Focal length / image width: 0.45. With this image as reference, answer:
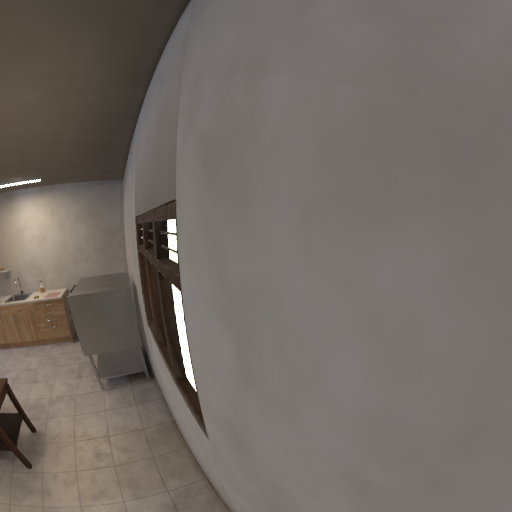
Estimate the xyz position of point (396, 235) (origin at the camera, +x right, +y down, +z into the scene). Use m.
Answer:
(0.095, -0.014, 0.135)

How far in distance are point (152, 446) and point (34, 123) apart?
2.99 meters

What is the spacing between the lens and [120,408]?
1888 millimetres

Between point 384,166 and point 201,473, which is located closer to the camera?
point 384,166

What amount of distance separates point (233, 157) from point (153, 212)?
734mm

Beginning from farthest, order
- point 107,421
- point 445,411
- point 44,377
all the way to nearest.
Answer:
point 44,377 > point 107,421 > point 445,411

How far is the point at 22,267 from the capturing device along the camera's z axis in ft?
9.00

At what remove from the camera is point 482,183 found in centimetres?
8.0

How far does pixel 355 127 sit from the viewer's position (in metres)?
0.15

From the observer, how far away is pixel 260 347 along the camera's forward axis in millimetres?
292

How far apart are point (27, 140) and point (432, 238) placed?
2.68m

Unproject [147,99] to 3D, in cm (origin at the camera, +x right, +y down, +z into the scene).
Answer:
(-67.0, -96.6, 107.6)

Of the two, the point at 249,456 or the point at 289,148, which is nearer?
the point at 289,148

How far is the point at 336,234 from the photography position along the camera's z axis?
17.8 centimetres

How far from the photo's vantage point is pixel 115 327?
2.20m

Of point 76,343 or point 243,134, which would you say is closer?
point 243,134

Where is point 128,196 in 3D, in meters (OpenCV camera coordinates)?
(-1.474, -0.688, 2.313)

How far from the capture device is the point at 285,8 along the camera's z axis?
0.16 meters

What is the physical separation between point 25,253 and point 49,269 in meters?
0.63

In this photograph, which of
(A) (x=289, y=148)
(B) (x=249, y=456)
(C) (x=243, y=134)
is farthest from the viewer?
(B) (x=249, y=456)

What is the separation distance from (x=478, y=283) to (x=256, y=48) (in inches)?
13.81

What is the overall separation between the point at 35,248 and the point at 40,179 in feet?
4.72

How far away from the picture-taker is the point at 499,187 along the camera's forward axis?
0.07 m
